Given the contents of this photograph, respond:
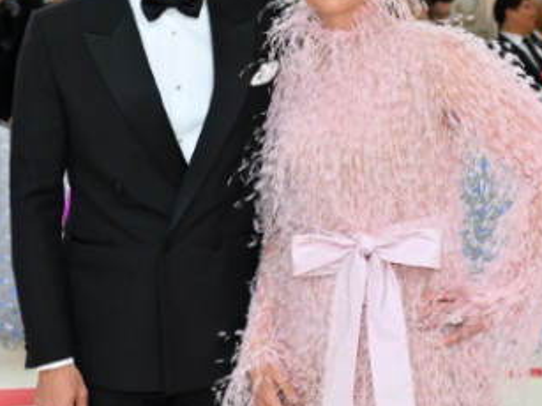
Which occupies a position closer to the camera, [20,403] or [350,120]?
[350,120]

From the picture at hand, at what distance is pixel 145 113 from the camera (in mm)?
2363

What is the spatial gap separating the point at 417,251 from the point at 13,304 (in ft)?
14.9

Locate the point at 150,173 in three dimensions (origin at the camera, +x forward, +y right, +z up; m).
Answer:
(2.37, -0.20, 0.05)

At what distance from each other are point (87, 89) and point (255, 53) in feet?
0.97

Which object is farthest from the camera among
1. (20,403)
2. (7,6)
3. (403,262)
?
(7,6)

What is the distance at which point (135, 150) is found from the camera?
2373 mm

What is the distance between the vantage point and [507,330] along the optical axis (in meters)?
2.45

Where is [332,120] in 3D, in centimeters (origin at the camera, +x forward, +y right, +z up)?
(240, 10, 14)

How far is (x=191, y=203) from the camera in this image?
2367 millimetres

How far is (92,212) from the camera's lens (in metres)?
2.41

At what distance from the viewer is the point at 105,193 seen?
94.2 inches

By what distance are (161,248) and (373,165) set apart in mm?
376

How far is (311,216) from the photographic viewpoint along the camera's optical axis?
2415 millimetres

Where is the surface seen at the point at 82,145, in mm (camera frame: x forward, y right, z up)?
(2391, -316, 96)

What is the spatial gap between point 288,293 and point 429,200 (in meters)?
0.29

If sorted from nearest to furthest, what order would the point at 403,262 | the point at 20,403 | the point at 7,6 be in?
the point at 403,262, the point at 20,403, the point at 7,6

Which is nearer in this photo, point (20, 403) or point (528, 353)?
point (528, 353)

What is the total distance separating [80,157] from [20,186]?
4.4 inches

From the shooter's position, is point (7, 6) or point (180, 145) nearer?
point (180, 145)

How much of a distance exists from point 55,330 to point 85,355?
0.09m

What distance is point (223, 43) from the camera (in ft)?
7.96

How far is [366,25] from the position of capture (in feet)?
7.95
